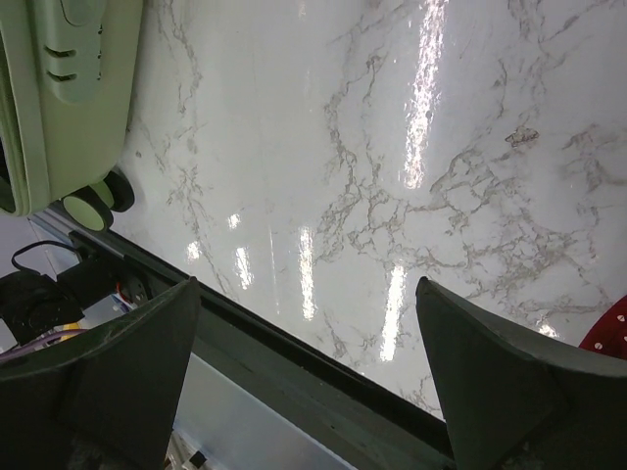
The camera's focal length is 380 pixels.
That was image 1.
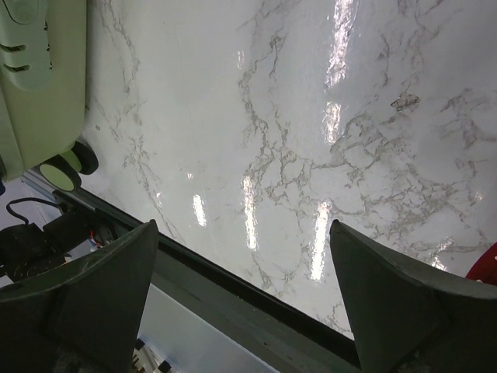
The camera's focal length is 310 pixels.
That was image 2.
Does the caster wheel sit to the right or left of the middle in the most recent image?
Left.

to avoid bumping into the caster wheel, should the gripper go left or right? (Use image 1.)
Right.

